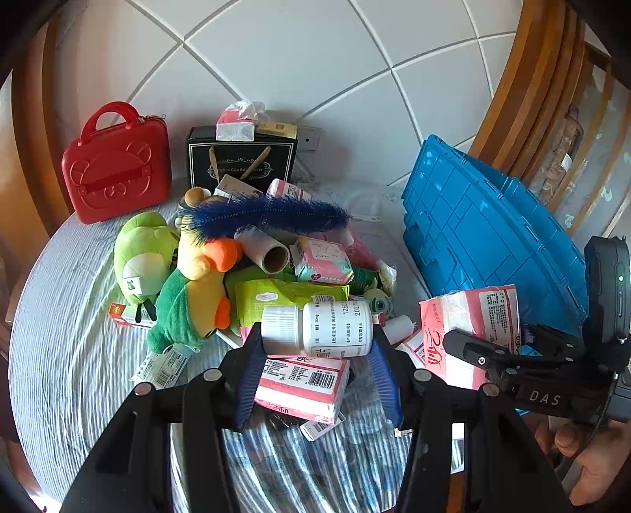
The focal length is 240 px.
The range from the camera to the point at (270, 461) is 26.3 centimeters.
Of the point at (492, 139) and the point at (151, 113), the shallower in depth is the point at (151, 113).
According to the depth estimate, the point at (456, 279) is 40.1 centimeters from the camera.
